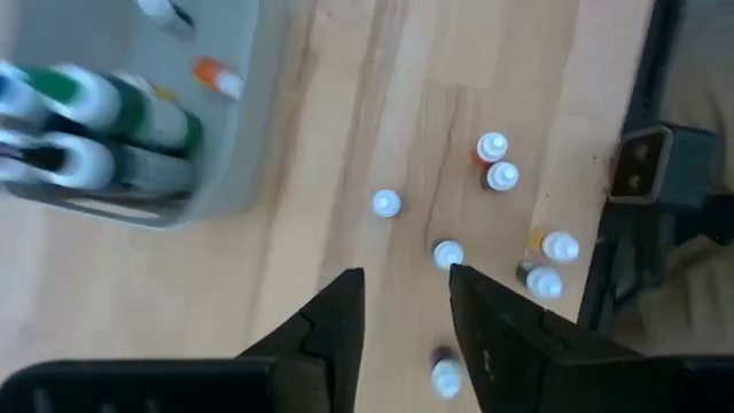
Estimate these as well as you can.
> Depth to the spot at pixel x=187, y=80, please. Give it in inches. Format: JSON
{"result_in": 11.2}
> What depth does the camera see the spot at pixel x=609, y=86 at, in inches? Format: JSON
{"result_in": 9.6}
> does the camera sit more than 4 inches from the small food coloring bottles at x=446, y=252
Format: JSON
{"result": true}
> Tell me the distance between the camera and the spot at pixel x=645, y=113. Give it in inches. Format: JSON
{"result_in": 9.6}
